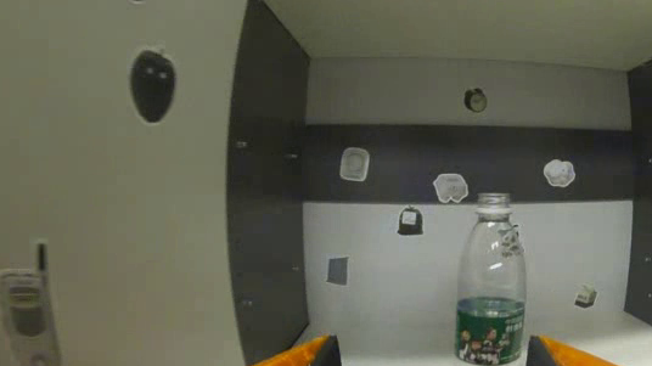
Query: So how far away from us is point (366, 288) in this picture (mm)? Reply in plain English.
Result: Point (366, 288) sits 533 millimetres from the camera.
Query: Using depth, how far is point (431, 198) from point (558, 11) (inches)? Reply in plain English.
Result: The distance separating point (431, 198) and point (558, 11) is roughly 12 inches.
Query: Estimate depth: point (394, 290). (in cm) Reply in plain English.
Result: Relative to the camera, point (394, 290) sits at a depth of 53 centimetres.
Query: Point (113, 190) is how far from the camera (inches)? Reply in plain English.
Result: Looking through the camera, point (113, 190) is about 7 inches away.
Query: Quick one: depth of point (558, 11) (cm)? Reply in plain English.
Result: In camera coordinates, point (558, 11) has a depth of 31 centimetres.
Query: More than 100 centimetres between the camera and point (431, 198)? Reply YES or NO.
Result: NO.
